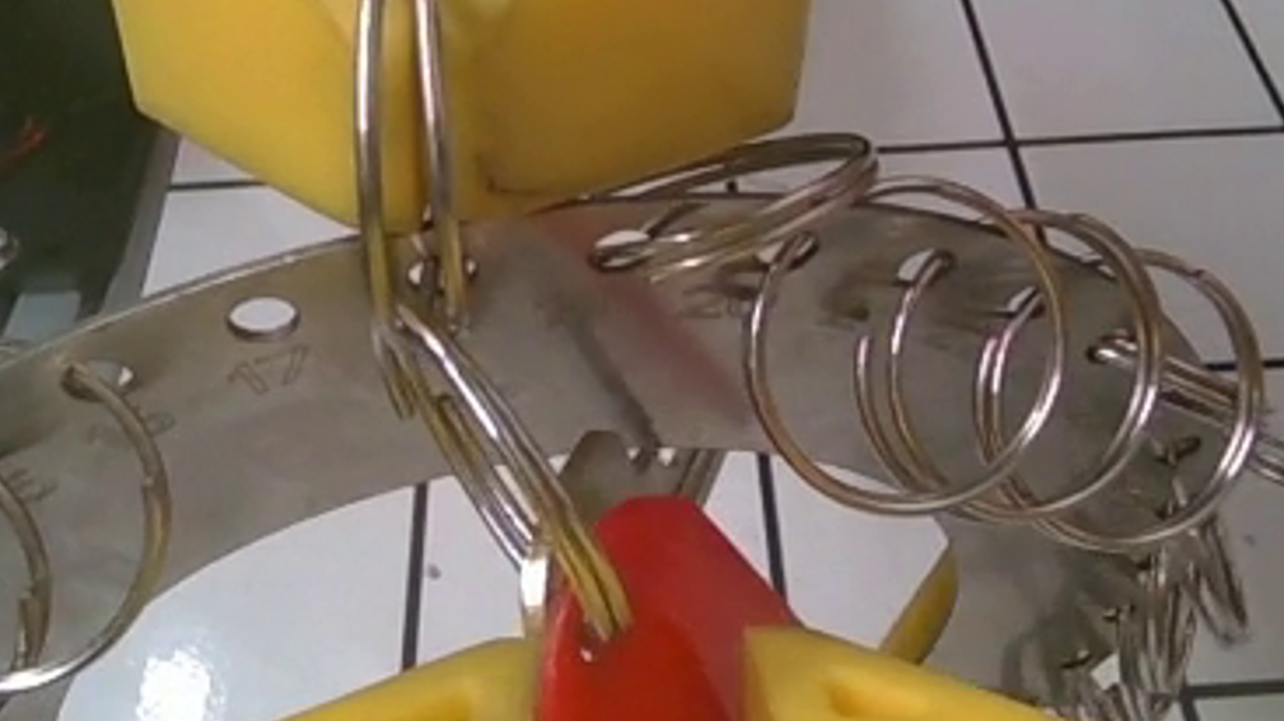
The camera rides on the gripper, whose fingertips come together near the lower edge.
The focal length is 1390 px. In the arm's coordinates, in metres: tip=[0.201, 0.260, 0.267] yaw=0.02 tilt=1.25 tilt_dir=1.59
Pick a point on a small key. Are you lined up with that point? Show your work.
Small key: pixel (655, 694)
Where the gripper would land, going straight down: (655, 710)
Gap right in the picture ≈ 0.000 m
Gap up in the picture ≈ -0.003 m
Picture right, in the arm's axes = (cos(yaw), sin(yaw)) = (cos(0.02), sin(0.02)) = (1.000, 0.020)
Picture up, in the arm's axes = (-sin(yaw), cos(yaw)) = (-0.020, 1.000)
Move = gap right · picture right + gap up · picture up = 0.000 · (1.000, 0.020) + (-0.003) · (-0.020, 1.000) = (0.000, -0.003) m
Target = tip + move = (0.201, 0.260) + (0.000, -0.003) = (0.201, 0.257) m
Length of the move = √(0.000² + (-0.003)²) = 0.003 m
Lined up (within 0.02 m)? 0.003 < 0.02, so yes
